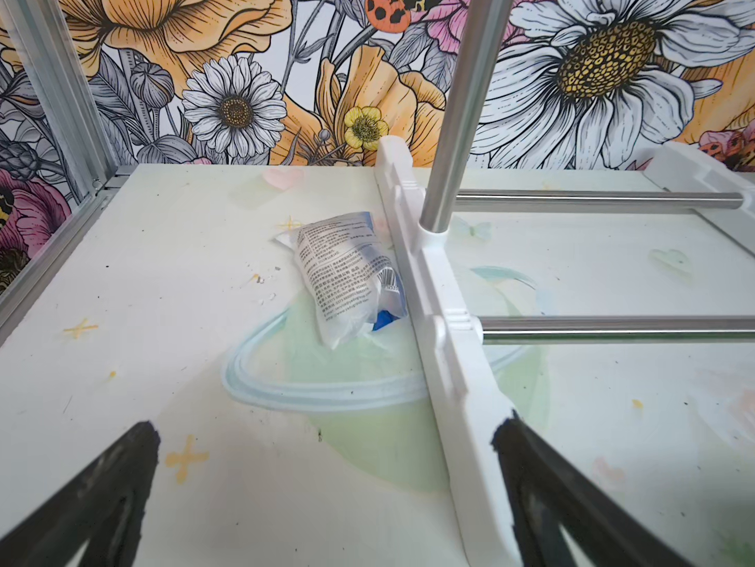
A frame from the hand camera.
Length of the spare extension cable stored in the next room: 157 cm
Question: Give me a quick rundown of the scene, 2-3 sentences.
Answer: A clear plastic packet with printed text lies on a pale surface decorated with soft green, yellow and pink shapes. To its right is a white plastic rack-like frame with shiny metal bars. Behind it all is a wall covering with large illustrated flowers, and two dark gripper fingers show at the bottom.

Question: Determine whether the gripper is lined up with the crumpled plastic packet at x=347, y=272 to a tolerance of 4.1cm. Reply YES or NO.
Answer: NO

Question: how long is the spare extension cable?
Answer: The spare extension cable is 157 cm long.

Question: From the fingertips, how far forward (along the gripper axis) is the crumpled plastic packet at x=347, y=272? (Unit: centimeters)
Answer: 17.4

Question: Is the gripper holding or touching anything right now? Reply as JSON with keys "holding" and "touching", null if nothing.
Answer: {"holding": null, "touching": null}

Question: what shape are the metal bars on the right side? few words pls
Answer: Long, straight and cylindrical

